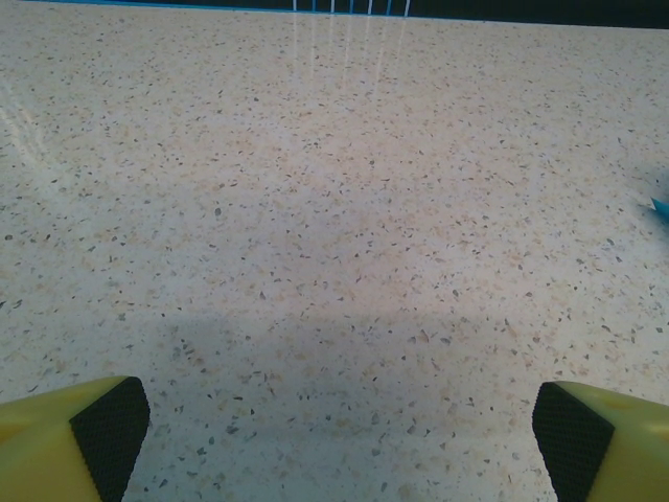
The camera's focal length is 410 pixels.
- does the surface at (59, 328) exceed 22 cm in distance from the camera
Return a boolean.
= false
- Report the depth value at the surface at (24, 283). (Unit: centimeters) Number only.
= 18.1
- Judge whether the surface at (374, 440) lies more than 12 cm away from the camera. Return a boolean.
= true
